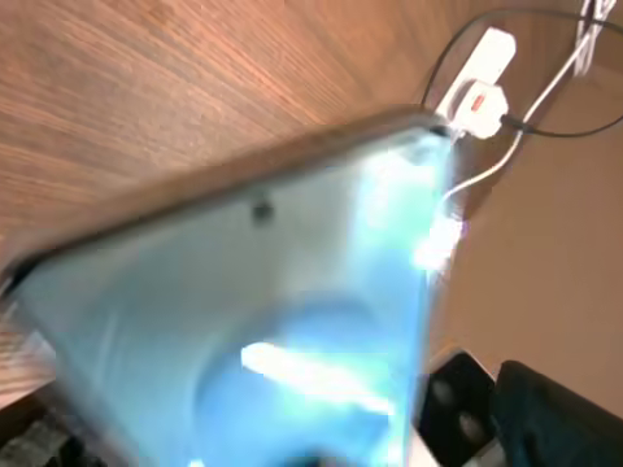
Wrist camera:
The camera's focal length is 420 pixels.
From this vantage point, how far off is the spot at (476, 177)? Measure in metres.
0.70 metres.
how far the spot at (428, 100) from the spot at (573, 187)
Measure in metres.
0.48 metres.
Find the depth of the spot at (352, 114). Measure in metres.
0.36 metres.
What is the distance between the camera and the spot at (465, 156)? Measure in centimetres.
61 centimetres.
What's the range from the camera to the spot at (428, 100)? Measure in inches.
17 inches.
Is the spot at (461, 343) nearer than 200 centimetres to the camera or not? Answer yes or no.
Yes.
